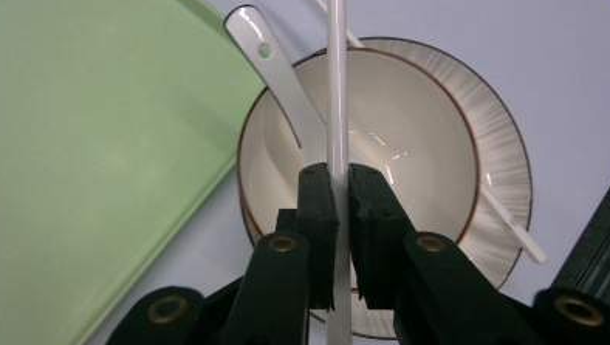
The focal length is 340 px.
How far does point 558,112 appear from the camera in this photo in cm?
25.3

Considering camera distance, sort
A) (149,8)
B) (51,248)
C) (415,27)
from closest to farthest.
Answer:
(51,248) < (149,8) < (415,27)

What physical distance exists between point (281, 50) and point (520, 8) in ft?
0.739

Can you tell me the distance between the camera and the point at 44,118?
210 mm

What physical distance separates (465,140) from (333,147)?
102 millimetres

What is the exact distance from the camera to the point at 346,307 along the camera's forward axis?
8.8 cm

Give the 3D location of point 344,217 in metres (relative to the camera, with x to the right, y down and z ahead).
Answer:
(0.010, 0.012, 0.088)

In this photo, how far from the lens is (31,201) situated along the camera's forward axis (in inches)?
7.96

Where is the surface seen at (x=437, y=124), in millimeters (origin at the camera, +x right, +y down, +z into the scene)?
(70, -25, 176)

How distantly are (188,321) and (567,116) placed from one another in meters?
0.304

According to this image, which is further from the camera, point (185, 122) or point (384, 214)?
point (185, 122)

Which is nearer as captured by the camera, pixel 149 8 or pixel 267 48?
pixel 267 48

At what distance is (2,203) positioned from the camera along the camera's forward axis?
200mm

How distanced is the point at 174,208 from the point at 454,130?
168 mm

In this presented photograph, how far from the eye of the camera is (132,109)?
217mm

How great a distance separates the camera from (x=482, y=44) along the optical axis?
0.831ft

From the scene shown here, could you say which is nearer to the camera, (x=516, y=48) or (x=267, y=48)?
(x=267, y=48)

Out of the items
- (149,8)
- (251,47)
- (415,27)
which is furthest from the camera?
(415,27)

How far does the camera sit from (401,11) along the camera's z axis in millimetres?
250

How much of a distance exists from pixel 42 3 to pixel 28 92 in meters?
0.061

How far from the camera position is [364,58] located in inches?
6.55

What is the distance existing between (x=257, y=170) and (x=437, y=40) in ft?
0.581

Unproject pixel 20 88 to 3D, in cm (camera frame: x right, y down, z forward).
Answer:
(-17.8, -5.2, 21.1)
